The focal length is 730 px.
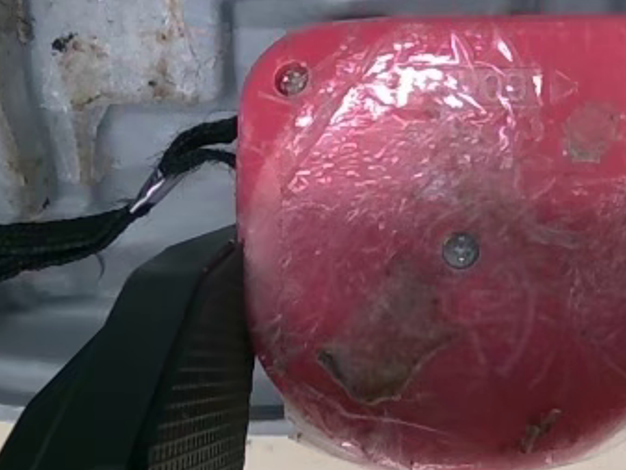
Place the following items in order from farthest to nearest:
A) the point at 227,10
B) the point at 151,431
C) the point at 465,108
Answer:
the point at 227,10, the point at 465,108, the point at 151,431

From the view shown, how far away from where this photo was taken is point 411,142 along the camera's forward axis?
8.9cm

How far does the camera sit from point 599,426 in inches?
3.48

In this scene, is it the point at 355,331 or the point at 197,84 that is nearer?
the point at 355,331

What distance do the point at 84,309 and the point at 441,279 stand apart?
72mm

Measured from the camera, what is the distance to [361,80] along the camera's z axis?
0.292 ft

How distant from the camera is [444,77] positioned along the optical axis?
88 millimetres

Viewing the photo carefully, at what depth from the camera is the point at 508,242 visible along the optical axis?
8.8 cm

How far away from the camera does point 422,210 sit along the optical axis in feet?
0.293

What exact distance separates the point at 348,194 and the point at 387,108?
1.2 cm

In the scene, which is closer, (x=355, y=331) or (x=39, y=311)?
(x=355, y=331)

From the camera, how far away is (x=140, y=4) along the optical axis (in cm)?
11.7

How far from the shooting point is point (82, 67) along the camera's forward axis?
0.398 ft

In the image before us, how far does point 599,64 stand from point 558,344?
35mm

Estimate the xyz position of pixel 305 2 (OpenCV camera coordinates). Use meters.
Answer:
(-0.001, -0.035, 0.110)

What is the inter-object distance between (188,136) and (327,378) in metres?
0.046

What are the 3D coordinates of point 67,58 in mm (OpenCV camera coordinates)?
(-39, -29, 121)

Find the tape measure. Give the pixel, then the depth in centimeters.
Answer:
[467, 262], 8.9 centimeters
